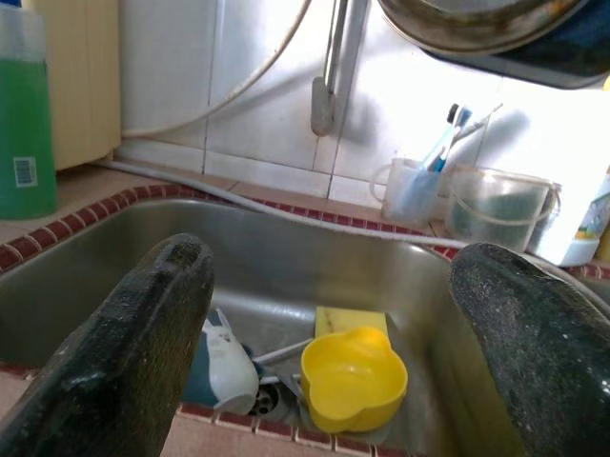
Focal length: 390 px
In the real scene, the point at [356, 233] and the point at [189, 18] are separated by 35.5 centimeters, point to point.
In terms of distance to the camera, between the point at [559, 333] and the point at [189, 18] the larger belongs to the point at [189, 18].
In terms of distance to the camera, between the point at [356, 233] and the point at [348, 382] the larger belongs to the point at [356, 233].
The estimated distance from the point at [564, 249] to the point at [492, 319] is 45.3 centimeters.
